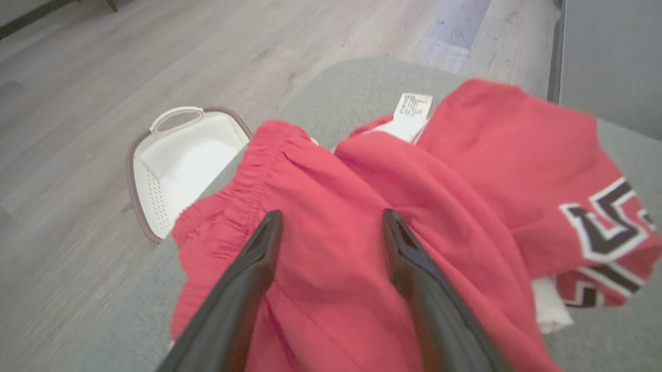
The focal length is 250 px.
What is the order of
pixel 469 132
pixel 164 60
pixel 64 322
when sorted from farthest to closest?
pixel 164 60 → pixel 64 322 → pixel 469 132

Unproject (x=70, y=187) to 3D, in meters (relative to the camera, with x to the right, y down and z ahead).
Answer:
(-0.710, -0.027, 0.656)

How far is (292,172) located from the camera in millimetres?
119

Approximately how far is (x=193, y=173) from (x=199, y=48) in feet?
2.285

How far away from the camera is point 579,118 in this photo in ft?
0.382

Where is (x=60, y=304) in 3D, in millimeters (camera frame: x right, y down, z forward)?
(-592, 236, 519)

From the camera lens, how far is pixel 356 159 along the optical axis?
0.125 m

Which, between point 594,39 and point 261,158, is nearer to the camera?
point 261,158

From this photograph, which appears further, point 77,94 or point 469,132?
point 77,94

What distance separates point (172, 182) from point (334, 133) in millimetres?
462

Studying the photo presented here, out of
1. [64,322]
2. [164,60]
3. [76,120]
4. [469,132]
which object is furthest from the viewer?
[164,60]

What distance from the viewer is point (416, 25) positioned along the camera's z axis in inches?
40.83

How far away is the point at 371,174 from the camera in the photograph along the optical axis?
12.2 cm

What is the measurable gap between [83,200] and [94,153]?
6.34 inches

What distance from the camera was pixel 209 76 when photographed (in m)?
0.876

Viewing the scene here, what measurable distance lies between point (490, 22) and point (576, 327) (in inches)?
53.60

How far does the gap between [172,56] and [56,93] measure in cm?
41.8

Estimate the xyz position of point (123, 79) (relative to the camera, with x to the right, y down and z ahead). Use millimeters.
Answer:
(-740, -422, 870)

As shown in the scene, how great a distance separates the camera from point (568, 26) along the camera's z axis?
758 mm

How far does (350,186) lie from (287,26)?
46.11 inches

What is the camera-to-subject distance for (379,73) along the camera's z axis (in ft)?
0.947

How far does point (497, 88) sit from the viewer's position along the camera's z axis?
0.132 metres
